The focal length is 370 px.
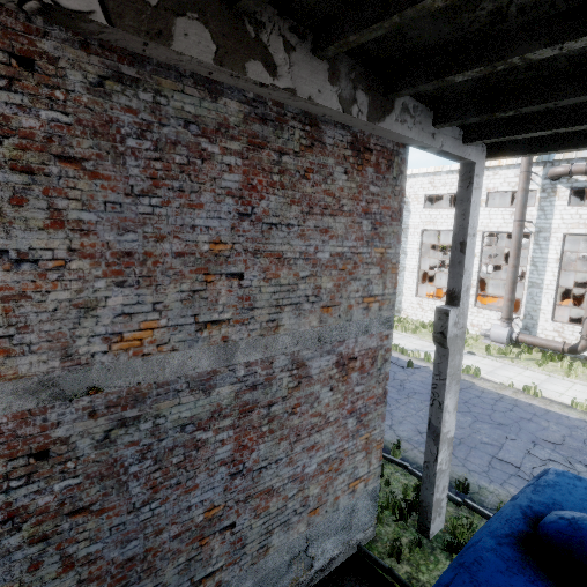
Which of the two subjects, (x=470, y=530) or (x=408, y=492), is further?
(x=408, y=492)

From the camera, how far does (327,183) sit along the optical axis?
5415 mm

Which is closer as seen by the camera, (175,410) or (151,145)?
(151,145)

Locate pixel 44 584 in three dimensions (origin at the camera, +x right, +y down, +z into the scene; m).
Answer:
(-2.48, 2.89, 3.84)

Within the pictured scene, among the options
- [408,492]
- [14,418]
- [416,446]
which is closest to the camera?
[14,418]

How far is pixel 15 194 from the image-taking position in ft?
10.4

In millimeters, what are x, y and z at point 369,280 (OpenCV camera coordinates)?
(1322, -245, 6388)

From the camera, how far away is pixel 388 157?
6.22 meters

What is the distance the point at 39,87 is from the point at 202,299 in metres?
2.49

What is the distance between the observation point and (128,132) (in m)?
3.63

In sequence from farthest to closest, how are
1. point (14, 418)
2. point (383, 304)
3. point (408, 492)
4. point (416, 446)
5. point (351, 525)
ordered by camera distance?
point (416, 446), point (408, 492), point (351, 525), point (383, 304), point (14, 418)

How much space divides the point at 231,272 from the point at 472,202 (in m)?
4.85

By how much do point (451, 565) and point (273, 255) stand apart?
369 cm

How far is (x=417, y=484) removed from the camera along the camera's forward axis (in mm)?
9157

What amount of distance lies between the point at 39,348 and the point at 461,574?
3.98 metres

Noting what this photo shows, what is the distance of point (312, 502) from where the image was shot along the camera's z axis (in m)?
6.33

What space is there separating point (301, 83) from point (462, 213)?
4.39m

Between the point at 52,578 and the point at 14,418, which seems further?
the point at 52,578

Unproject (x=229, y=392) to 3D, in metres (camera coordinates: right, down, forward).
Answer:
(-0.83, 1.28, 4.89)

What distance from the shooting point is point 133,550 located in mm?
4389

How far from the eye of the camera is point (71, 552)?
3.95 meters

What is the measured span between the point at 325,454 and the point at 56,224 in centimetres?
523

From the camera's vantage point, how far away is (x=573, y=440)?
38.7ft
